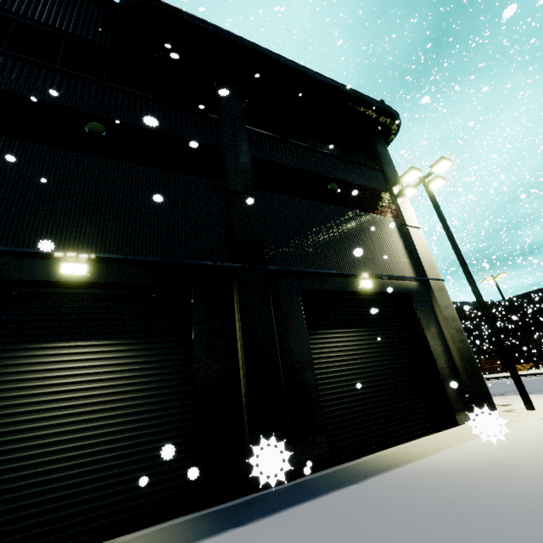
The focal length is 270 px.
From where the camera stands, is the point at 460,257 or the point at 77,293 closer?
the point at 77,293

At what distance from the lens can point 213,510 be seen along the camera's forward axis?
4734 mm

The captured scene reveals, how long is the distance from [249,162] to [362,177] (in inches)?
227

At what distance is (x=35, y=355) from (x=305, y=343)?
581 cm

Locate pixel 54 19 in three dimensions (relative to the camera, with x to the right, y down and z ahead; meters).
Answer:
(-6.66, -7.72, 8.34)

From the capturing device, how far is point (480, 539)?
2893 millimetres

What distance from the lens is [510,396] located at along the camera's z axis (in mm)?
12273

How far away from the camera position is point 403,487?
177 inches

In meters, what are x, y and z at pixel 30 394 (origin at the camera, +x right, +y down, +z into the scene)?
(-4.31, 2.21, 4.86)

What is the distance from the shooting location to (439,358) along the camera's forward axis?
936cm

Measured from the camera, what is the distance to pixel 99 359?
552 cm

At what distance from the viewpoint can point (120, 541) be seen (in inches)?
161

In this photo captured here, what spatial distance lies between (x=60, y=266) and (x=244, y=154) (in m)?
6.29

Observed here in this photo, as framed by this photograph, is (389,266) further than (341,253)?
Yes

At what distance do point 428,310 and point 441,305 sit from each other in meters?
0.67

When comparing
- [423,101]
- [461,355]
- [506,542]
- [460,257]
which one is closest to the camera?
[506,542]

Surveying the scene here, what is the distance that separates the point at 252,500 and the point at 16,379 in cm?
477

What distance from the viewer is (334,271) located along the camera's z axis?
28.2 ft

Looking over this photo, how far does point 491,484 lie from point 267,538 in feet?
11.4

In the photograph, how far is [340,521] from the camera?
12.2 feet

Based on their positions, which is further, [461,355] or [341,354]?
[461,355]

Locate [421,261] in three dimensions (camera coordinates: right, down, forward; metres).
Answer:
(6.08, -0.40, 11.03)

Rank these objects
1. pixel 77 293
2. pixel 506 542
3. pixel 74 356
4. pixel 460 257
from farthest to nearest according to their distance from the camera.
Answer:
pixel 460 257 > pixel 77 293 > pixel 74 356 > pixel 506 542
